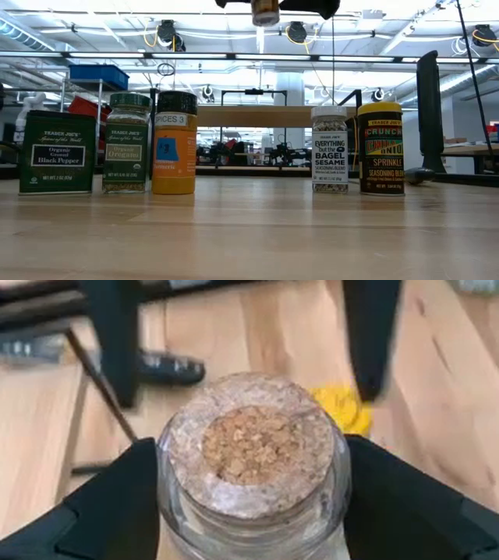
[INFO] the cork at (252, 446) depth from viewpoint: 9 cm
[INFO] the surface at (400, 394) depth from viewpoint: 47 cm
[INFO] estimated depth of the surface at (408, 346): 50 cm
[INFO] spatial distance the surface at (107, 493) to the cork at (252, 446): 3 cm
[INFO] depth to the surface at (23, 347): 57 cm
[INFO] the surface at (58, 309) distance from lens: 60 cm
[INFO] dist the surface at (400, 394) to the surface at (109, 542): 43 cm
